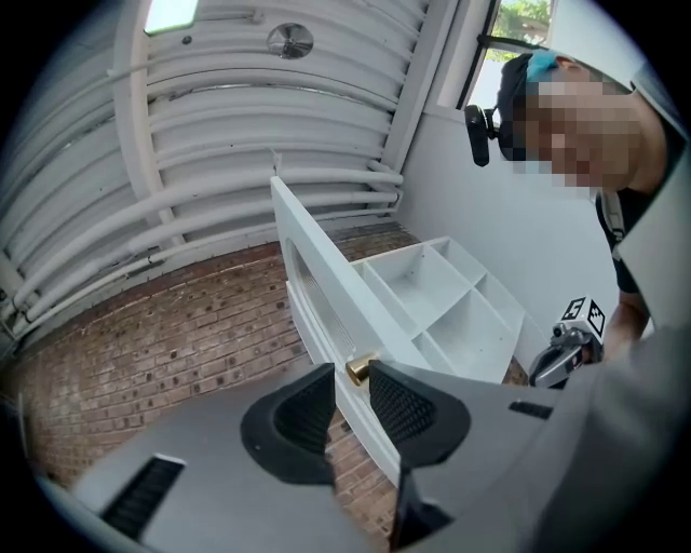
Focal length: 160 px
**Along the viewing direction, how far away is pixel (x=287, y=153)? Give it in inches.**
38.3 inches.

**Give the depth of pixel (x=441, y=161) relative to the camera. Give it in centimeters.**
103.1 centimeters.

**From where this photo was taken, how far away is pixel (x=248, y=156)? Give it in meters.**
0.833 meters.

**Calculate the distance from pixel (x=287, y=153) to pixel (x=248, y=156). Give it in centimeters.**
27.7 centimeters.

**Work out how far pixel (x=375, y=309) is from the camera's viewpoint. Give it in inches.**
4.5 inches.

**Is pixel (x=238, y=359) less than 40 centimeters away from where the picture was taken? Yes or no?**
No.

